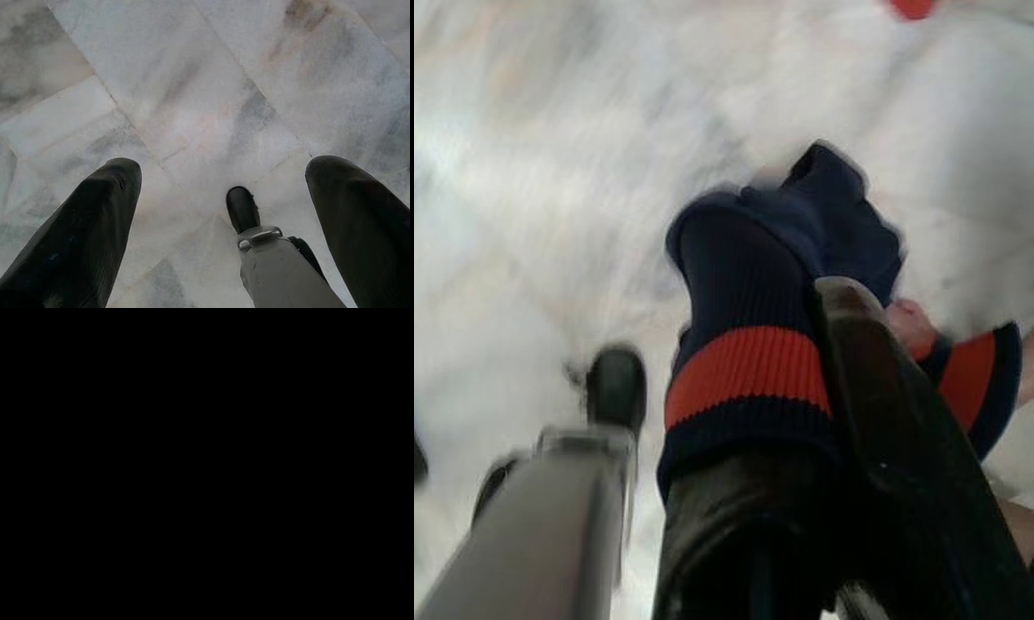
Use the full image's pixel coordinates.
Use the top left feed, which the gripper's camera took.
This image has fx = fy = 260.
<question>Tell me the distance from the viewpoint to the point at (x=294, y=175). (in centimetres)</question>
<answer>It's about 65.4 cm away.</answer>
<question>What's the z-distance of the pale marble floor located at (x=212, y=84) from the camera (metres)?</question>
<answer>0.672 m or so.</answer>
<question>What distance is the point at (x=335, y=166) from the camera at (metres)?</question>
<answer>The camera is 0.087 m from the point at (x=335, y=166).</answer>
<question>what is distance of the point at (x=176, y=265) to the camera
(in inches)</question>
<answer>It's about 25.8 in away.</answer>
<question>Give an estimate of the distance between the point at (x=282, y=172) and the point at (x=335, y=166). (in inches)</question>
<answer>About 23.1 in.</answer>
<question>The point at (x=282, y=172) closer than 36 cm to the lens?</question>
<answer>Nope</answer>
